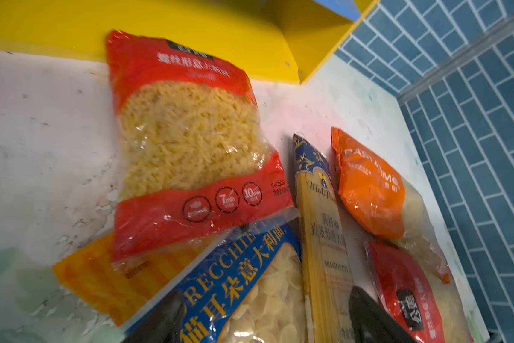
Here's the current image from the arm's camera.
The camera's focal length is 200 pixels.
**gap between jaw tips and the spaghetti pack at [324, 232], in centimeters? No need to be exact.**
16

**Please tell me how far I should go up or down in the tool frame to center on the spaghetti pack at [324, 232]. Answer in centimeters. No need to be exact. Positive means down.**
7

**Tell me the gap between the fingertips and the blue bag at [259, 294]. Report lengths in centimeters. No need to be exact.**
9

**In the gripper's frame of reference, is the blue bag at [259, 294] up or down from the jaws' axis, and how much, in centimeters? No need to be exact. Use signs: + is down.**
8

